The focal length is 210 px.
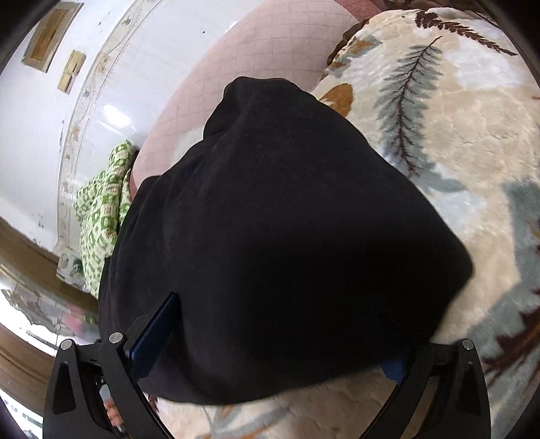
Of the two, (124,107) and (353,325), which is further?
(124,107)

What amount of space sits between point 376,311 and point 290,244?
0.149ft

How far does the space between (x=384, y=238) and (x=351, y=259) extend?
1.6 centimetres

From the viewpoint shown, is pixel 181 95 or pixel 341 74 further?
pixel 181 95

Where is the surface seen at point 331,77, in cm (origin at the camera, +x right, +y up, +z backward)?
(10.0, 23.9, -24.2)

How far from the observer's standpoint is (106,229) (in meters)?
0.397

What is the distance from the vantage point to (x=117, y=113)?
1.622ft

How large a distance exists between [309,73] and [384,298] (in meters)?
0.378

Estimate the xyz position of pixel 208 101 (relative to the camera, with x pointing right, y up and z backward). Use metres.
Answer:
(-0.110, 0.247, -0.323)

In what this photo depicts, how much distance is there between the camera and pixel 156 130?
0.392 metres

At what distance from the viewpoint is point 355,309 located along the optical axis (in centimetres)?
7.1

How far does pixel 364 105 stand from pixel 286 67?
0.705 ft

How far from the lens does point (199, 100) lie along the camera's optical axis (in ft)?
1.071

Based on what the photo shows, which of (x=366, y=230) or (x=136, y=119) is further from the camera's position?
(x=136, y=119)

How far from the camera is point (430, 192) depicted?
8.4 cm

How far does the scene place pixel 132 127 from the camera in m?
0.547

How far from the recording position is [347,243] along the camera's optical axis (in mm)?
79

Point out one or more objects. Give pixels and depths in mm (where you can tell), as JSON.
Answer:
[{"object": "blanket", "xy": [455, 118]}, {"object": "green checked pillow", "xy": [105, 209], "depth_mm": 415}, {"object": "pink sheet", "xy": [270, 44]}, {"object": "white wall", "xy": [40, 135]}]
